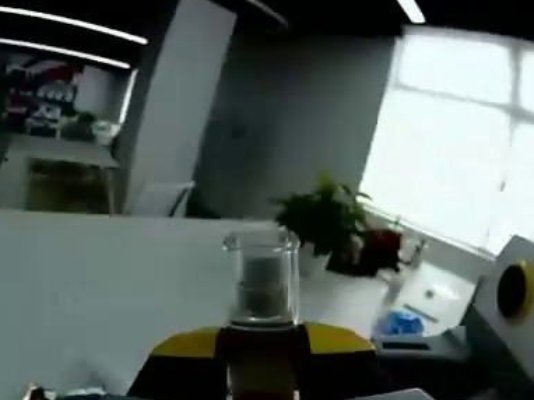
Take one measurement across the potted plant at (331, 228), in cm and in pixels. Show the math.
True size: about 25.0 cm
Edges: (310, 191), (343, 250)
Apparent size = sqrt((343 - 310)^2 + (250 - 191)^2) = 68 px
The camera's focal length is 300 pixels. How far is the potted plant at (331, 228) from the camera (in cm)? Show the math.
Depth = focal length * true size / apparent size = 300 * 25.0 / 68 = 110.3 cm
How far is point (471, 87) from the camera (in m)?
1.714
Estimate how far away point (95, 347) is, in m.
0.449
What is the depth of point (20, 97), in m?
3.459
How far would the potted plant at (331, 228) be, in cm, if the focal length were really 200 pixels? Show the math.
Depth = focal length * true size / apparent size = 200 * 25.0 / 68 = 73.5 cm
